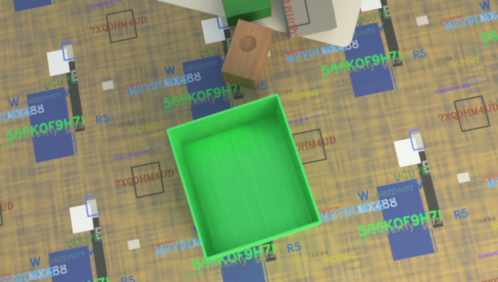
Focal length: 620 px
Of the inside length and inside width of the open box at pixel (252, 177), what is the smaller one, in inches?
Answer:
4.5
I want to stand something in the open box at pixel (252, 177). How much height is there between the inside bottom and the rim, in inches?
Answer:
3.6
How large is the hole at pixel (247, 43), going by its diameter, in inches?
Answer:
0.8
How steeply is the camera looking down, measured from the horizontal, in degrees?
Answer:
80
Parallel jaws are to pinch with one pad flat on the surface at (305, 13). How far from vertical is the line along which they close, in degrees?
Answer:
17
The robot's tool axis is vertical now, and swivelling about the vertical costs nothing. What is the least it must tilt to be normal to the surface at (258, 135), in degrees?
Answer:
0
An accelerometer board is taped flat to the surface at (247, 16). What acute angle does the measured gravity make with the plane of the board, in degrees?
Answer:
0
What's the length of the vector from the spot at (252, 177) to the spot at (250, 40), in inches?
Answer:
6.0
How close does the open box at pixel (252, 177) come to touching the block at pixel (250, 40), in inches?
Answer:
1.3
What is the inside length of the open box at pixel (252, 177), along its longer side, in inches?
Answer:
5.2
